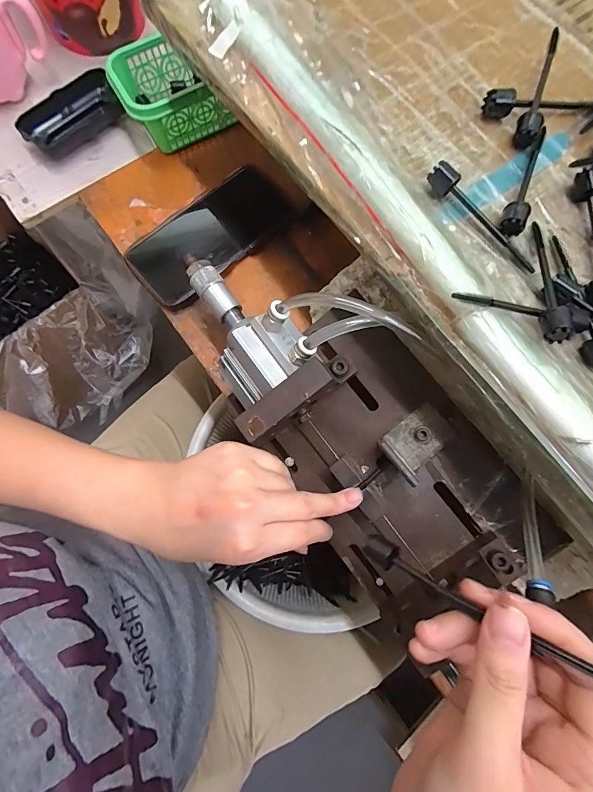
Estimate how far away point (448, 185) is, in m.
0.22
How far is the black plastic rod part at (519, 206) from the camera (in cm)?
23.7
